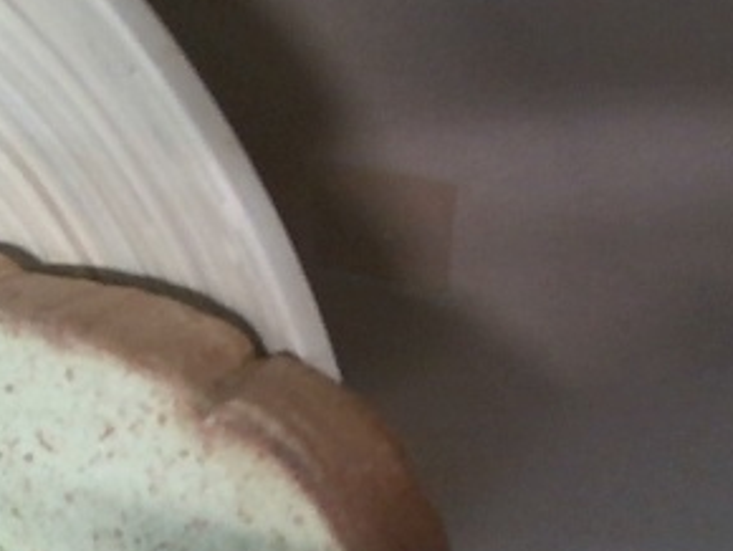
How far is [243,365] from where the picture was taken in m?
0.149

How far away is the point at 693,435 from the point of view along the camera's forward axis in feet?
0.598

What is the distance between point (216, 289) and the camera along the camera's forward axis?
0.524 feet

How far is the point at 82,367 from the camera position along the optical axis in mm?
157

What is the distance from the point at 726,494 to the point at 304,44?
0.117 metres

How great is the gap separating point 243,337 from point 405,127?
0.053 meters

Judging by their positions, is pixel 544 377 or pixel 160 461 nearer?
pixel 160 461

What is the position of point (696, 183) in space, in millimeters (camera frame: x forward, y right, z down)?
(164, 57, -16)

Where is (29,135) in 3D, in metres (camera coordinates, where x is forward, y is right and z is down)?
(0.180, -0.060, -0.025)

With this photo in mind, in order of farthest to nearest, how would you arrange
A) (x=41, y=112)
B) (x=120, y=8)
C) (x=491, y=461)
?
(x=491, y=461) → (x=41, y=112) → (x=120, y=8)

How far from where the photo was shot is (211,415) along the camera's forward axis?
142mm

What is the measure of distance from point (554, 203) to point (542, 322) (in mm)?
24

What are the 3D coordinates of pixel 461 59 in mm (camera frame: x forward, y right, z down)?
(172, 17, -38)

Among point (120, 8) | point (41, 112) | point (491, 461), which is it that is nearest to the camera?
point (120, 8)

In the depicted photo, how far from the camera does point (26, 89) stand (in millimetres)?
173

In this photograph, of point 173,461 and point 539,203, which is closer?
point 173,461

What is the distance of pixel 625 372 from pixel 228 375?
0.258 feet

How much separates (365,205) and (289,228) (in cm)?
1.8

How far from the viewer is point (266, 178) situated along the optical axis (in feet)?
0.644

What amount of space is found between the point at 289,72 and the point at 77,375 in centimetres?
6.8

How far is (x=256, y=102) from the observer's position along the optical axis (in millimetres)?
191

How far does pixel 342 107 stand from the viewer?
0.184 meters
